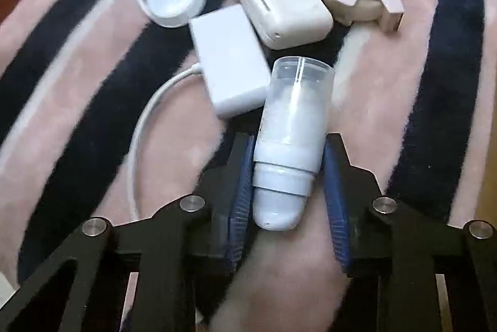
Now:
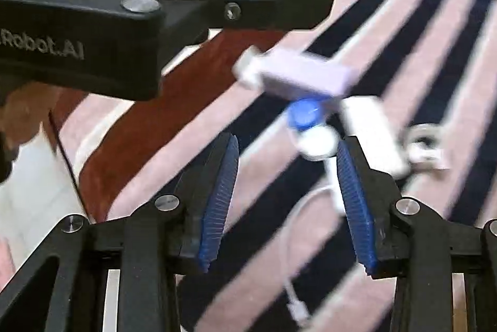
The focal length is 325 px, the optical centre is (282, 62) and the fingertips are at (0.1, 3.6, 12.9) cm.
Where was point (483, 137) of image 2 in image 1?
out of view
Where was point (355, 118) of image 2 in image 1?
out of view
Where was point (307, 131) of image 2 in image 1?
out of view
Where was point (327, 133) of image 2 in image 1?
out of view
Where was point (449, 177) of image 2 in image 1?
[406, 33]
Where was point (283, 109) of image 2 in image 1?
out of view
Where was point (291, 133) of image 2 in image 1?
out of view
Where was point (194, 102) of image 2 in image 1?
out of view
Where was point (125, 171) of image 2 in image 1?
out of view
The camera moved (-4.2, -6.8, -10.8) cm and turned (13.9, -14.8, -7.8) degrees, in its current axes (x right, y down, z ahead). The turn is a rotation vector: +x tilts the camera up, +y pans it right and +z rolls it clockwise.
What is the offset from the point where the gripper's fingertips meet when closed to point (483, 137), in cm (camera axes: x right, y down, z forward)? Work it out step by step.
In image 1: out of view, so can't triangulate
Depth ≈ 26.1 cm
Right of the camera ≈ 19.1 cm
Down from the camera ≈ 7.1 cm
Offset = (right, down, depth) − fingertips = (19.1, 7.1, 26.1) − (0.1, 3.6, 12.9) = (19.0, 3.5, 13.2) cm
Between the fingers? no
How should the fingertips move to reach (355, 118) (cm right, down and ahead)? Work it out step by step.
In image 1: out of view, so can't triangulate
Depth ≈ 28.1 cm
Right of the camera ≈ 6.4 cm
Down from the camera ≈ 5.0 cm
Offset = (right, down, depth) − fingertips = (6.4, 5.0, 28.1) − (0.1, 3.6, 12.9) = (6.3, 1.4, 15.2) cm
Between the fingers? no
